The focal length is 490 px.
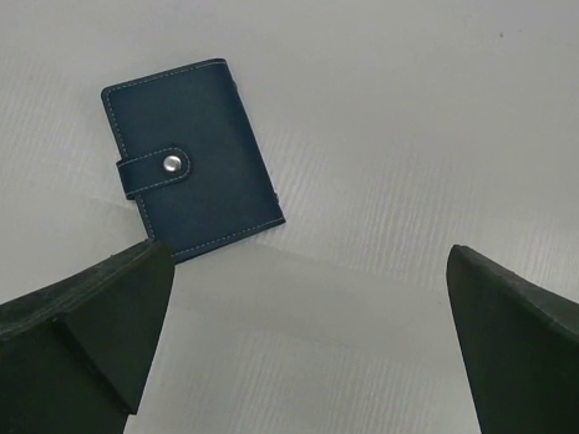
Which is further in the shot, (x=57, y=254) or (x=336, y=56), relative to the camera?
(x=336, y=56)

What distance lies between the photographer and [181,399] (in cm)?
29.6

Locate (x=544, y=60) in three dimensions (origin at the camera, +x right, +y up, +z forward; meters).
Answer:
(0.182, 0.112, 0.331)

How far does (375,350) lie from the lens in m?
0.313

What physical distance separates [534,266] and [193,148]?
240mm

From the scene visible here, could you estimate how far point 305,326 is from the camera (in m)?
0.308

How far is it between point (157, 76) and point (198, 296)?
13.1cm

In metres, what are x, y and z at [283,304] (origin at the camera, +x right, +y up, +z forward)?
(-0.004, -0.054, 0.306)

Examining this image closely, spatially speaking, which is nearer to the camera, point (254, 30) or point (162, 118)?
point (162, 118)

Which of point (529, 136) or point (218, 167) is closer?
point (218, 167)

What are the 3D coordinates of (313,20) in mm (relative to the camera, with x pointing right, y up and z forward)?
(15, 127, 308)

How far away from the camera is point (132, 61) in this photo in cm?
29.0

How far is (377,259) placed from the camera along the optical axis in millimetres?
313

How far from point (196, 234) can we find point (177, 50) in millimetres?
114

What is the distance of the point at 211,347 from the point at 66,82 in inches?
6.98

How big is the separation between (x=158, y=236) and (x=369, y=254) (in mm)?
130

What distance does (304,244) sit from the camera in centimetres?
30.4

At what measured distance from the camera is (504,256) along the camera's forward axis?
32.1cm

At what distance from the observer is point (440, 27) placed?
1.053 feet

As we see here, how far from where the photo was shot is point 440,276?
319 millimetres

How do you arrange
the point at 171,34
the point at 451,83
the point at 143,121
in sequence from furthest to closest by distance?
the point at 451,83 → the point at 171,34 → the point at 143,121

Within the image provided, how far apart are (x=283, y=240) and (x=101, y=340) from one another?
0.646 feet

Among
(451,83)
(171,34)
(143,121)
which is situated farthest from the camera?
(451,83)
